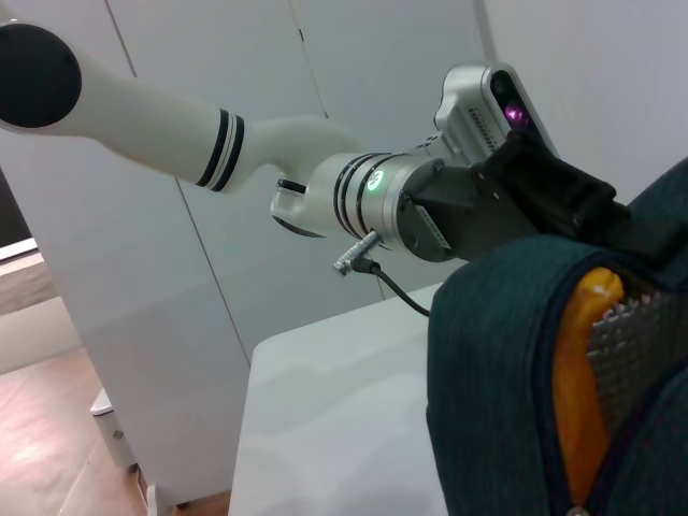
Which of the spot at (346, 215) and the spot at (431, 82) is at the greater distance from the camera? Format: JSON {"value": "spot at (431, 82)"}
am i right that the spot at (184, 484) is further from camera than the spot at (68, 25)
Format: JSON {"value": true}
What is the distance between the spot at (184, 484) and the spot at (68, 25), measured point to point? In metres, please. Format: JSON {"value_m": 1.17}
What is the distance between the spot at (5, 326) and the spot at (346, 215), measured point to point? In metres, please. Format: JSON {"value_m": 4.32}
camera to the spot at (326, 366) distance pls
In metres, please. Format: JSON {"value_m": 0.62}
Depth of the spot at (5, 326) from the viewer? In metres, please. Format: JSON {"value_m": 4.12}
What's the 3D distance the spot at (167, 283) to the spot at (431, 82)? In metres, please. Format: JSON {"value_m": 0.78}
